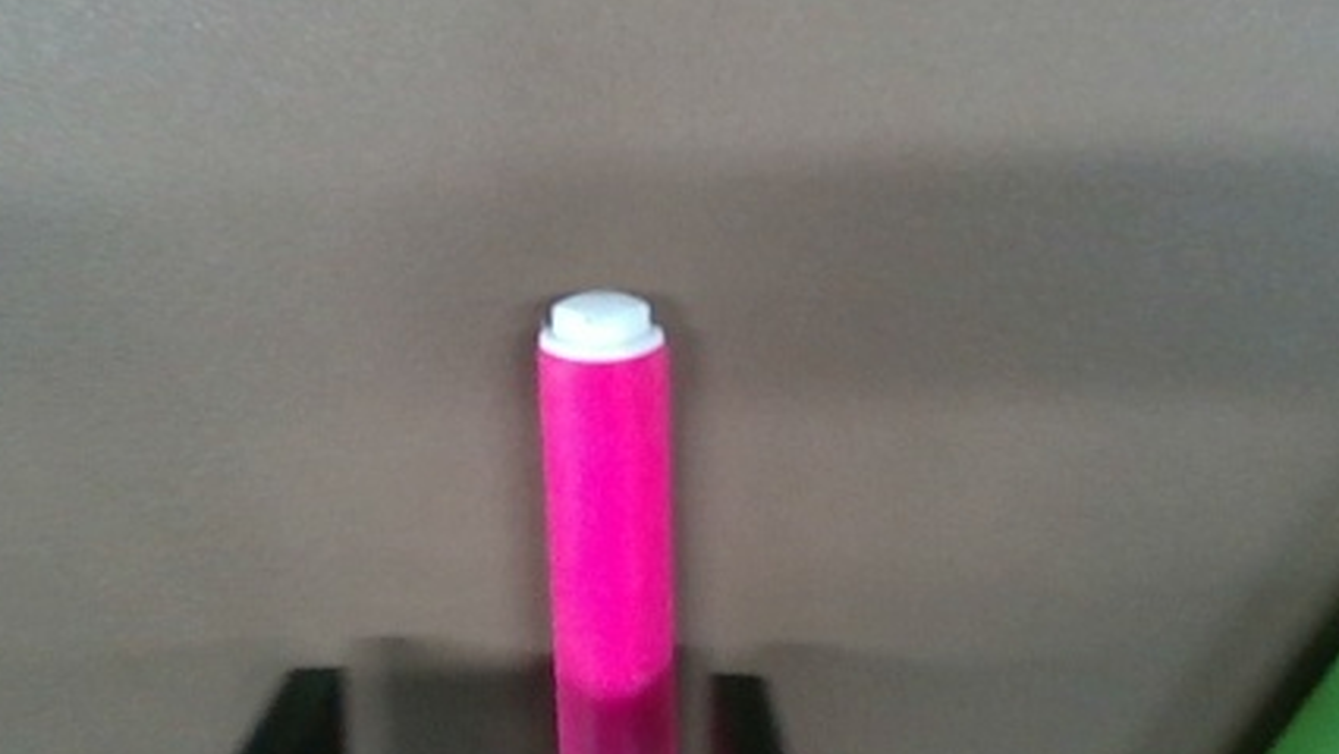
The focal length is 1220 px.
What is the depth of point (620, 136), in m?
0.150
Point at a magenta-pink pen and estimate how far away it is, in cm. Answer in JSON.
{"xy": [601, 359], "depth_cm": 14.1}
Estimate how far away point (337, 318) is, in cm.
15.6
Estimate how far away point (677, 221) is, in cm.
15.2
